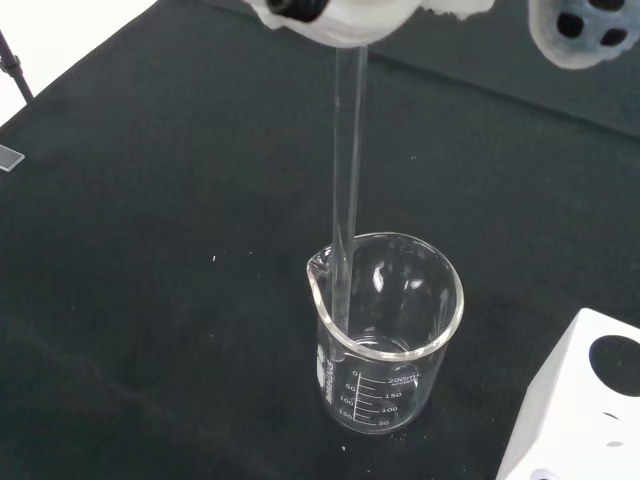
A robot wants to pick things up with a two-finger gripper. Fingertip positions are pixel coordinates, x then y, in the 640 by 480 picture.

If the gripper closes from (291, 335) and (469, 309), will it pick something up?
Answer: Yes

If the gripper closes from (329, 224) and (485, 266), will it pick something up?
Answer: No

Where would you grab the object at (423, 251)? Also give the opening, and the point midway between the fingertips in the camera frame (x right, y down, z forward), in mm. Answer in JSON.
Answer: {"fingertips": [[288, 305], [471, 333]], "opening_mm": 90, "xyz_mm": [27, 38, 298]}

